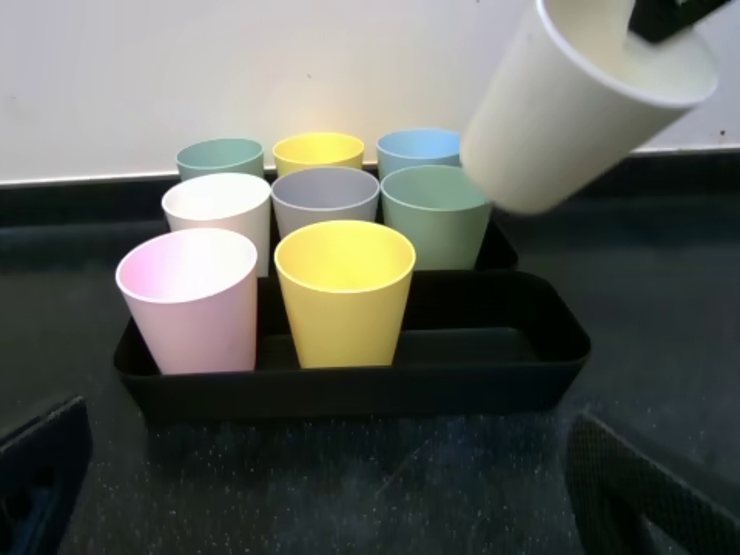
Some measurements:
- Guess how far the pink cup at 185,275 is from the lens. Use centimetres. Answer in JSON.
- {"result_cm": 28.8}
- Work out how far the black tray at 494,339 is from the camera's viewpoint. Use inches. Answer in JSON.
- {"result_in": 13.0}
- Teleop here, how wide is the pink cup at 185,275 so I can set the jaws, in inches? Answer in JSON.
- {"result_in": 2.6}
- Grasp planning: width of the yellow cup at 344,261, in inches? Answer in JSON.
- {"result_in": 2.5}
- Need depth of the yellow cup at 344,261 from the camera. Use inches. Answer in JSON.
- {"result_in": 12.0}
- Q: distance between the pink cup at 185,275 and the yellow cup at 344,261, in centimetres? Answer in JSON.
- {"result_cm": 9.5}
